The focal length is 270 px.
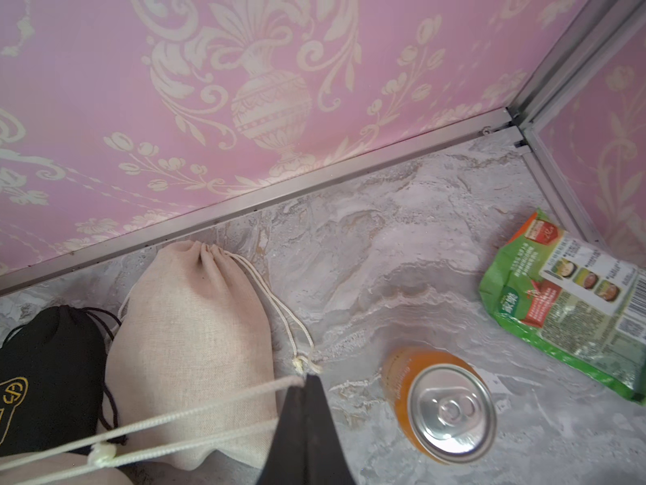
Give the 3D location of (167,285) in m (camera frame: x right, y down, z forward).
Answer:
(-0.165, 0.043, 0.275)

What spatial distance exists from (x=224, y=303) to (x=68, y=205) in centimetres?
22.5

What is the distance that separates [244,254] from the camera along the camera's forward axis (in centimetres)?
34.5

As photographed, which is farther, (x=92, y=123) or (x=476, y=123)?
(x=476, y=123)

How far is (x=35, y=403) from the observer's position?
0.254m

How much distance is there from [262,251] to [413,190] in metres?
0.205

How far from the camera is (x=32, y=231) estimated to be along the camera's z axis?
0.318m

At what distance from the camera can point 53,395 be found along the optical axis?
25.7cm

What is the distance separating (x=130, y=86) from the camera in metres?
0.199

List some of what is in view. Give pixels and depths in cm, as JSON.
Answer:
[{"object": "green packet", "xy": [584, 303], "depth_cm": 28.1}]

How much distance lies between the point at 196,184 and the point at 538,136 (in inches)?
18.04

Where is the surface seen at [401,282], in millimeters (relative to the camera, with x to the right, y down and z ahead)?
(89, 43, 322)

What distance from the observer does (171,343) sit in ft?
0.842

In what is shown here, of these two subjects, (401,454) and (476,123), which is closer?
(401,454)

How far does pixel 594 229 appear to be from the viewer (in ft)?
1.198

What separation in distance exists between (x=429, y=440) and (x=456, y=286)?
0.567 feet

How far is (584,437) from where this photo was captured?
0.273 m

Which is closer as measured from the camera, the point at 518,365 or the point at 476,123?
the point at 518,365
